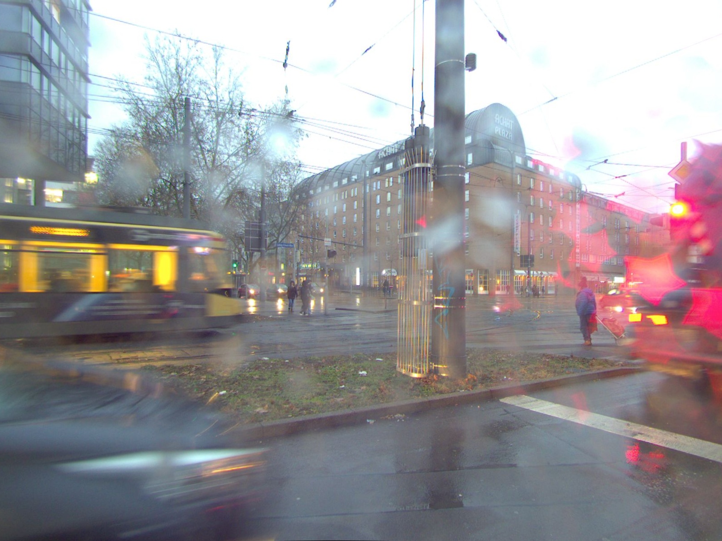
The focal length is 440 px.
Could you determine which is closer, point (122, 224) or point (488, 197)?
point (122, 224)

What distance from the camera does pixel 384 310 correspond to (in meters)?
6.39

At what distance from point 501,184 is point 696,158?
66580mm

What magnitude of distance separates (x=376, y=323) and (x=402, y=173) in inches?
81.4

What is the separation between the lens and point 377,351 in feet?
31.8

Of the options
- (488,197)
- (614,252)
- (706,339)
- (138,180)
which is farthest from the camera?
(488,197)

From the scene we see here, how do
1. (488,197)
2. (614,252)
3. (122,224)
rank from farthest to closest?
(488,197)
(122,224)
(614,252)

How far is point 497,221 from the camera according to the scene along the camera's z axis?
68728 millimetres

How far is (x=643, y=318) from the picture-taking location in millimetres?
6288

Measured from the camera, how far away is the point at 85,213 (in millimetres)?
10821

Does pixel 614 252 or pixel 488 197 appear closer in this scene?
pixel 614 252

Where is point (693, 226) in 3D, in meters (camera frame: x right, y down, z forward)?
(4.69, -0.59, 6.54)

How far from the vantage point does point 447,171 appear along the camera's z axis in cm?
637

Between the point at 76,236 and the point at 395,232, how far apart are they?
8602 mm

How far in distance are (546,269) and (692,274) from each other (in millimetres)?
77771

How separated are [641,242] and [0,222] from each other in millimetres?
12670

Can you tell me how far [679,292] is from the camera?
258 inches

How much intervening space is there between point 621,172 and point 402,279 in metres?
3.63

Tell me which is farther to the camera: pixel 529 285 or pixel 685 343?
pixel 529 285

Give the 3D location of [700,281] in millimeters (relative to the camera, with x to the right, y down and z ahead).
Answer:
(4957, 161, 6772)

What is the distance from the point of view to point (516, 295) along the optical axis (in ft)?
220

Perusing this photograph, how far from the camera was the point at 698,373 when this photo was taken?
5565 mm

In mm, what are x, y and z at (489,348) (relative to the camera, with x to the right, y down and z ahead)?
(2876, 1686, 10106)
